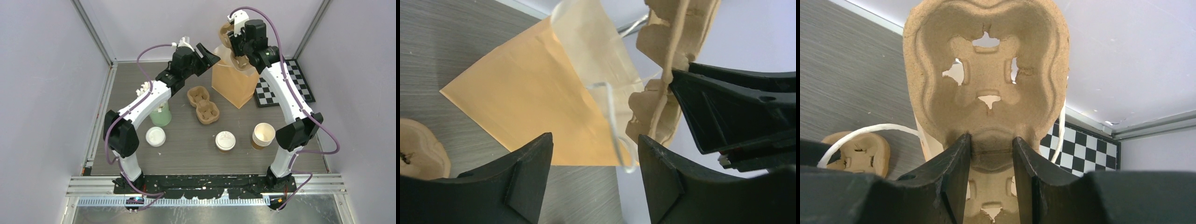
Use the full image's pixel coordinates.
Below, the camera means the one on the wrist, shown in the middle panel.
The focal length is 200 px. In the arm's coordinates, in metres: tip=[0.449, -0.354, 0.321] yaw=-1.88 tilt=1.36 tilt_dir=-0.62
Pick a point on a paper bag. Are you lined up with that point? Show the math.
Paper bag: pixel (526, 107)
Going straight down, the gripper lands at: (437, 159)
Error right in the picture ≈ 0.034 m
Error up in the picture ≈ 0.062 m
Picture right, in the arm's axes = (cos(yaw), sin(yaw)) = (cos(-1.88), sin(-1.88)) = (-0.304, -0.953)
Picture up, in the arm's axes = (-sin(yaw), cos(yaw)) = (0.953, -0.304)
Move = error right × picture right + error up × picture up = 0.034 × (-0.304, -0.953) + 0.062 × (0.953, -0.304) = (0.049, -0.051) m
Target = tip + move = (0.449, -0.354) + (0.049, -0.051) = (0.498, -0.405) m
Length of the move = √(0.049² + (-0.051)²) = 0.071 m
Lined up (within 0.02 m)? 0.071 ≥ 0.02, so no
